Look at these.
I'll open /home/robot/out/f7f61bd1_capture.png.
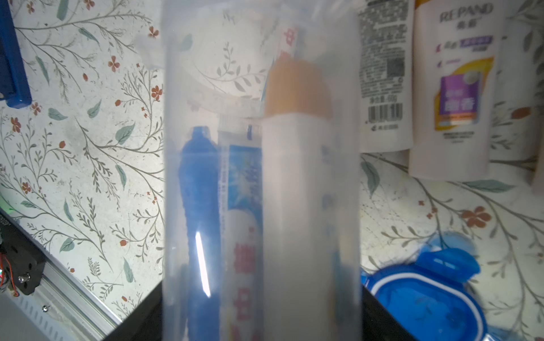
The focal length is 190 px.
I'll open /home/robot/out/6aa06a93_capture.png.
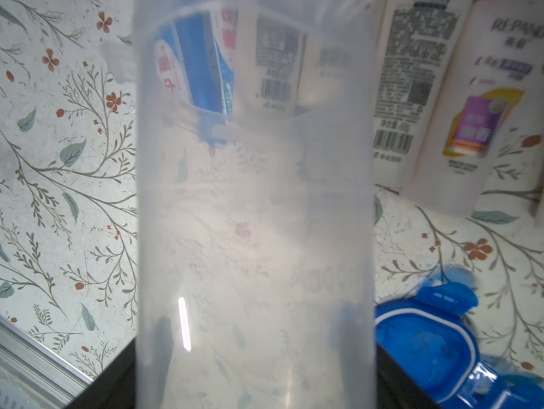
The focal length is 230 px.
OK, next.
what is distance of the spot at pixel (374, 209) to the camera 0.165 m
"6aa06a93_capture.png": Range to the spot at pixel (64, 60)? 0.164 m
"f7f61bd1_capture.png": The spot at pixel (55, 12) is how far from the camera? 0.206 m
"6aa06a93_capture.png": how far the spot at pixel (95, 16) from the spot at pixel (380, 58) 0.195 m
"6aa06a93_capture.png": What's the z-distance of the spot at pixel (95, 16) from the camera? 0.154 m
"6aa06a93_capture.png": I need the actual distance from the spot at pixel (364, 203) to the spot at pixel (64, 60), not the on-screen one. 0.244 m
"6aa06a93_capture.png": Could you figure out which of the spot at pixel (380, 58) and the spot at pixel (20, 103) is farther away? The spot at pixel (20, 103)
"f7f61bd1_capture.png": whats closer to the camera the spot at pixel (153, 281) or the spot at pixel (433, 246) The spot at pixel (433, 246)
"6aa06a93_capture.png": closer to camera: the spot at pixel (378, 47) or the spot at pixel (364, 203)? The spot at pixel (378, 47)
